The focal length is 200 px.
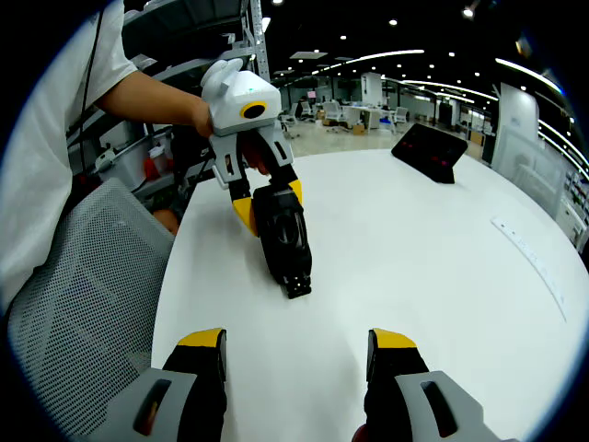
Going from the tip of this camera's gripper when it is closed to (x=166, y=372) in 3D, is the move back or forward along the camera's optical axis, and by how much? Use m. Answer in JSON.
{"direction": "back", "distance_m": 0.075}

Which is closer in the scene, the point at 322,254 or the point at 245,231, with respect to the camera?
the point at 322,254

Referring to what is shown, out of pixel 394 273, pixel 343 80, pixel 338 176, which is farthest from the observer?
pixel 343 80

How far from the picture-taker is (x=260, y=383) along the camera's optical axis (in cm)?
12.3

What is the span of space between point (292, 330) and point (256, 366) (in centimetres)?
4.7

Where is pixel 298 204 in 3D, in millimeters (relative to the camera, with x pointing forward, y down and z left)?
(187, -28, -1)

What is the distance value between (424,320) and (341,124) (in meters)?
4.699

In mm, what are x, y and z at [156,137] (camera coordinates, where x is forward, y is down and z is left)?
(849, -584, 854)

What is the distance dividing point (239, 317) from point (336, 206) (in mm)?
220

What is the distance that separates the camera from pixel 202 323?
16.8cm

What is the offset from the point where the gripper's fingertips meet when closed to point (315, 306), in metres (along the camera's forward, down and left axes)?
(0.054, 0.008, -0.013)

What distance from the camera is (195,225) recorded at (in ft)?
1.024

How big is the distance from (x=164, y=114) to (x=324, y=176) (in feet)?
1.097

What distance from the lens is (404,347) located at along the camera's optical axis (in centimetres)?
7.3

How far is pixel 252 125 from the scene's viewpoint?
0.191m

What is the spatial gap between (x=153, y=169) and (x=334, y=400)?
49.15 inches

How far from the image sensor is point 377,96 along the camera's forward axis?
4.193 metres

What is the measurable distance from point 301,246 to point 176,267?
0.185 m

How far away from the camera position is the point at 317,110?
15.113 ft

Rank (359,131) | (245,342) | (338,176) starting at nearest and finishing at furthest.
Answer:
(245,342) → (338,176) → (359,131)

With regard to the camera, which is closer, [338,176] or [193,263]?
[193,263]

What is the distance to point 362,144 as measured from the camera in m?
2.911

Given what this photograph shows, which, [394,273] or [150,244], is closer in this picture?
[394,273]

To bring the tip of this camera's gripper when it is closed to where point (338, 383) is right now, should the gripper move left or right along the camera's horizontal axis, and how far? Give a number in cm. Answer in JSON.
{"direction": "right", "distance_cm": 2.8}

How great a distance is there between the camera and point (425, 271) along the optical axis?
0.192m

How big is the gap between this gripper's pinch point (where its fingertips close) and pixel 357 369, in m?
0.067

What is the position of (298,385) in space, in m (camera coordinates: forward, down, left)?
(0.121, 0.121, -0.001)
